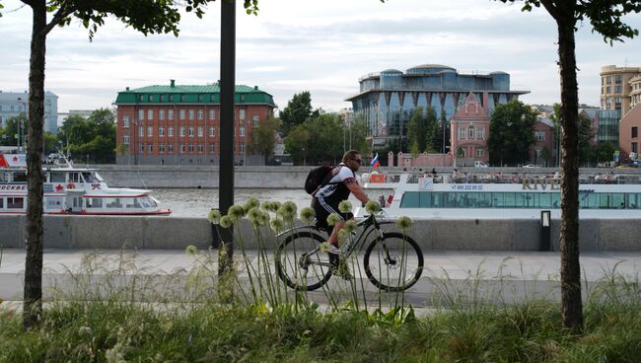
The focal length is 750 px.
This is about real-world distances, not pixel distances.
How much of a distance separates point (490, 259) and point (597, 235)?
2.25 metres

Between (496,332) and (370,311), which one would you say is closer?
(496,332)

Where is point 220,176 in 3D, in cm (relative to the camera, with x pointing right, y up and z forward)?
(-112, 6, 837)

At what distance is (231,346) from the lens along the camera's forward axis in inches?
177

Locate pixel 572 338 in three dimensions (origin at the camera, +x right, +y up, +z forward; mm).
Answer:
(1687, -1053, 5000)

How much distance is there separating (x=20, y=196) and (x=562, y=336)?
130ft

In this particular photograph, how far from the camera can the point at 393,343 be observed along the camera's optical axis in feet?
15.9

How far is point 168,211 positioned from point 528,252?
34.5 meters

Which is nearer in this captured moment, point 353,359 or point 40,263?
point 353,359

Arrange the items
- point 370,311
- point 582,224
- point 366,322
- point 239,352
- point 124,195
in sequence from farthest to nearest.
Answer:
point 124,195 > point 582,224 > point 370,311 > point 366,322 > point 239,352

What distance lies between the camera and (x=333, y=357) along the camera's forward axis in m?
4.56

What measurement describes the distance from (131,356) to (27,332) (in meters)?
0.89

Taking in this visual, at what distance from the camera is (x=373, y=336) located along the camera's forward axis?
4945 mm

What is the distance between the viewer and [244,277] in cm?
826

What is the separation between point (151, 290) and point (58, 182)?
40687 millimetres

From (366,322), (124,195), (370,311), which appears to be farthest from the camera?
(124,195)

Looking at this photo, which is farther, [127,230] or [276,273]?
[127,230]

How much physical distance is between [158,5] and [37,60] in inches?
50.1

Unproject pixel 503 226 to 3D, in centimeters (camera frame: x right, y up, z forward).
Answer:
(306, -75, 1248)

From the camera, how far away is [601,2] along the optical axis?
17.7 feet

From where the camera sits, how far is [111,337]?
464cm

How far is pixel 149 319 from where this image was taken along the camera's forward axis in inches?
197

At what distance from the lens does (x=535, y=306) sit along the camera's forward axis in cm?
546
